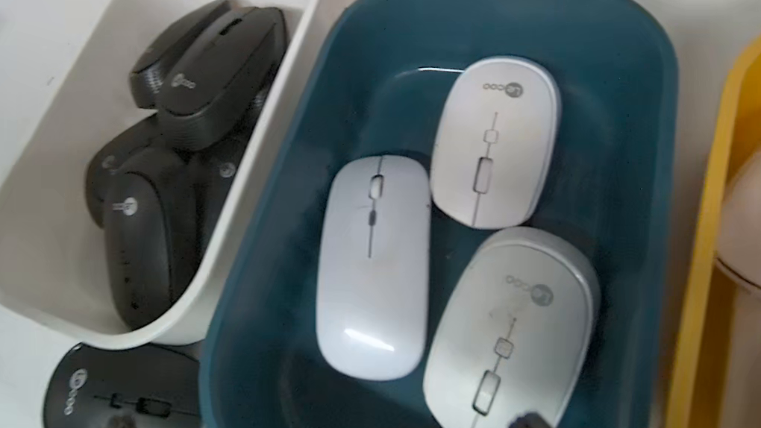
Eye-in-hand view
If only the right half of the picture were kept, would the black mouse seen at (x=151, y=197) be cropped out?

yes

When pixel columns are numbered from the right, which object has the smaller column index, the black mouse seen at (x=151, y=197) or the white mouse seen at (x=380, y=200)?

the white mouse

